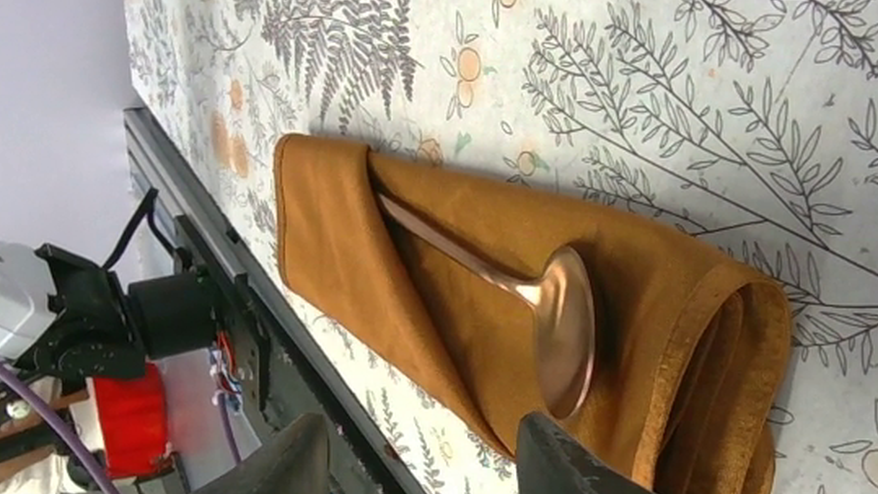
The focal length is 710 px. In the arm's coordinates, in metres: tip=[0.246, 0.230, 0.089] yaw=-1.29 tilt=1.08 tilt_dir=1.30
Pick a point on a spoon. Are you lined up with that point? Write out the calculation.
Spoon: pixel (554, 292)
Where the gripper would land if it went straight down: (625, 358)
Error right in the picture ≈ -0.035 m
Error up in the picture ≈ 0.006 m
Picture right, in the arm's axes = (cos(yaw), sin(yaw)) = (cos(-1.29), sin(-1.29)) = (0.277, -0.961)
Picture up, in the arm's axes = (-sin(yaw), cos(yaw)) = (0.961, 0.277)
Move = error right * picture right + error up * picture up = -0.035 * (0.277, -0.961) + 0.006 * (0.961, 0.277) = (-0.004, 0.035) m
New position = tip + move = (0.246, 0.230) + (-0.004, 0.035) = (0.242, 0.265) m
Length of the move = sqrt((-0.004)^2 + 0.035^2) = 0.035 m
Lined up (within 0.02 m)? 0.035 >= 0.02, so no
